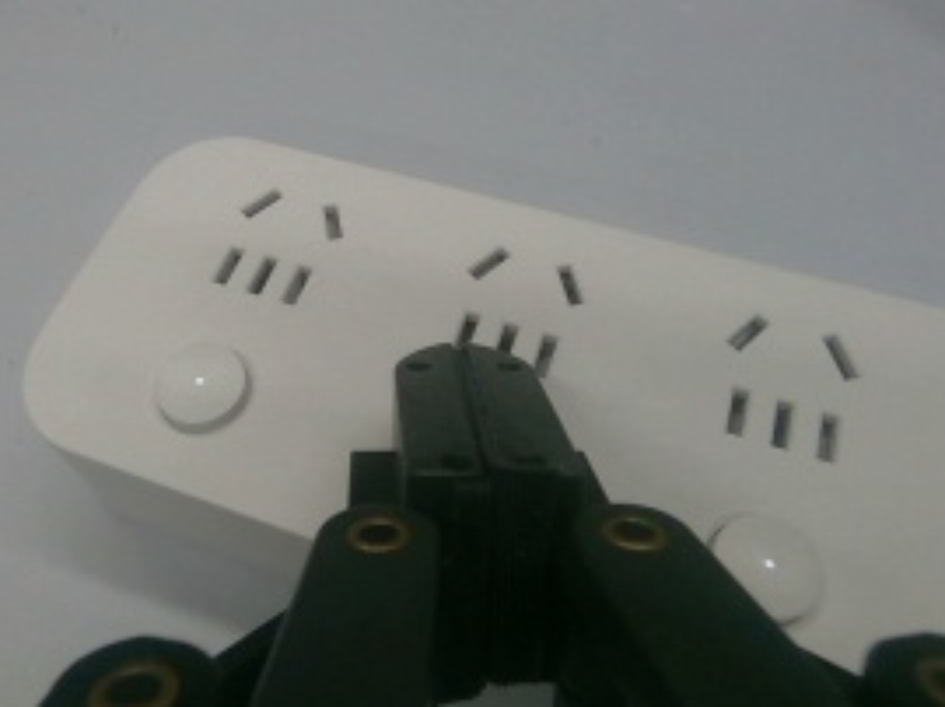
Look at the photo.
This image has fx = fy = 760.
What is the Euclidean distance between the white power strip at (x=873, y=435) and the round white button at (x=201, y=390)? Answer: 10.0 centimetres
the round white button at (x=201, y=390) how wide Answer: 1.4 centimetres
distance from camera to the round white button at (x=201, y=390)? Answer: 11.7 centimetres
